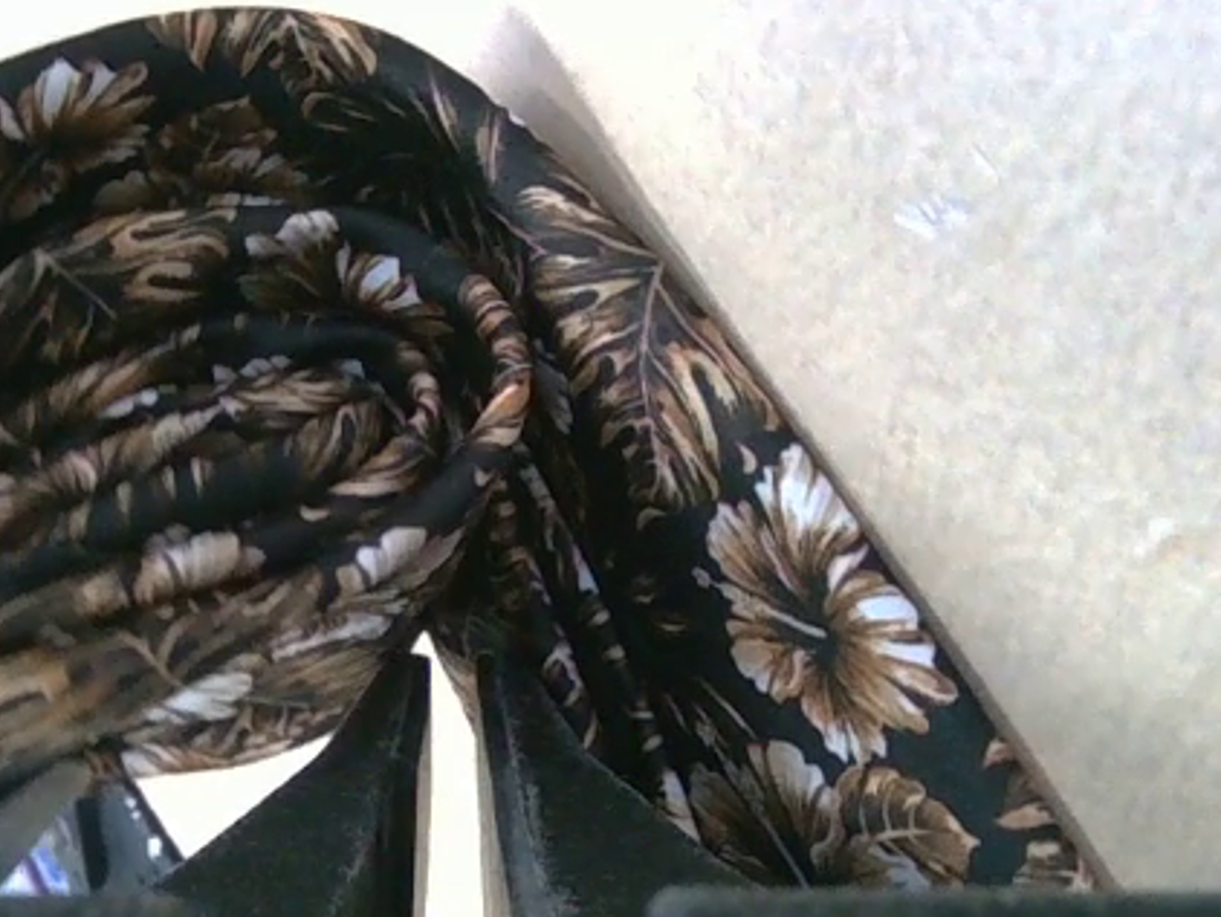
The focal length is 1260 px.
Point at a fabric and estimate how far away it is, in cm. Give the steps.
Position in the image: (175, 377)
Edges: (180, 768), (184, 15)
Size in pixels = √((184 − 180)² + (768 − 15)²) = 753 px
Real size ≈ 7.0 cm
Distance from the camera = focal length × real size / size in pixels = 1260 × 7.0 / 753 = 11.7 cm
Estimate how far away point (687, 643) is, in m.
0.116
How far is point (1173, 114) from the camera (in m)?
0.074
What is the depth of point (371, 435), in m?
0.120
